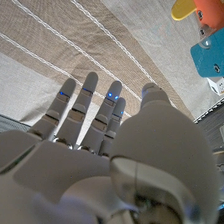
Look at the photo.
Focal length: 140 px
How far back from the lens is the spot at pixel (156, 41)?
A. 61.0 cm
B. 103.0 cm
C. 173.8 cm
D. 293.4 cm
A.
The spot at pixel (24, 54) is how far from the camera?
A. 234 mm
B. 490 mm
B.
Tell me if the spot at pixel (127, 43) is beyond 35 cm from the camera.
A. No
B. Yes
B.
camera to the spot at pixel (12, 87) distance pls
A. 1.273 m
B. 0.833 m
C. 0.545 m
C.
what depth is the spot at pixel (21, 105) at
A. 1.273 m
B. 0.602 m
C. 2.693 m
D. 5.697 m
B.
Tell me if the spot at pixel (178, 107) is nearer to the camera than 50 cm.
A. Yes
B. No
B.
